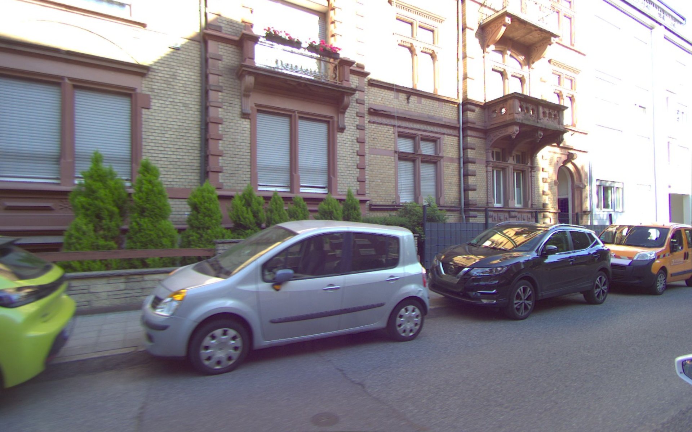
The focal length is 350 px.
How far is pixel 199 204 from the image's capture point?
7551 millimetres

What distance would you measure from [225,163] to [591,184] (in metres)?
18.2

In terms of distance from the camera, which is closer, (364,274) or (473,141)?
(364,274)

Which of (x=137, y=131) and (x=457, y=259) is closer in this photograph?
(x=457, y=259)

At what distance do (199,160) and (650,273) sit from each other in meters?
11.1

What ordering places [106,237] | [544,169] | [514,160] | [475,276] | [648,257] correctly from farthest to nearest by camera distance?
[544,169], [514,160], [648,257], [106,237], [475,276]

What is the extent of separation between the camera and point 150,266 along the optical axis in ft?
20.9

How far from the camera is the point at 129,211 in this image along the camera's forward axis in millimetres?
6944

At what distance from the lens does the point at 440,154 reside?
507 inches

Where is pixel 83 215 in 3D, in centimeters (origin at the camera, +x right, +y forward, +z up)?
(-487, 651, 5)

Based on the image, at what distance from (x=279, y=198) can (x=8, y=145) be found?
5.47 metres

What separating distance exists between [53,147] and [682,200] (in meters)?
34.0

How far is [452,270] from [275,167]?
560 centimetres

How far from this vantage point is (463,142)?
1327cm

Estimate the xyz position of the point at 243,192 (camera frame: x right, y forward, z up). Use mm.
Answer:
(-2417, 8191, 588)

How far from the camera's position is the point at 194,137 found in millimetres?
8731

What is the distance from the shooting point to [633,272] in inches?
330

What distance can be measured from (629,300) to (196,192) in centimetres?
932

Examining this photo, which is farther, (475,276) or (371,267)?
(475,276)

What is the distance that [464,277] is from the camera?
248 inches

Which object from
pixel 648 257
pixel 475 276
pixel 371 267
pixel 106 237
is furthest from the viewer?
pixel 648 257

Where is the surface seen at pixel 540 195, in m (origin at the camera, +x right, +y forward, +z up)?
(8.37, 15.50, 0.98)

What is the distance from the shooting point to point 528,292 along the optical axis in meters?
6.28
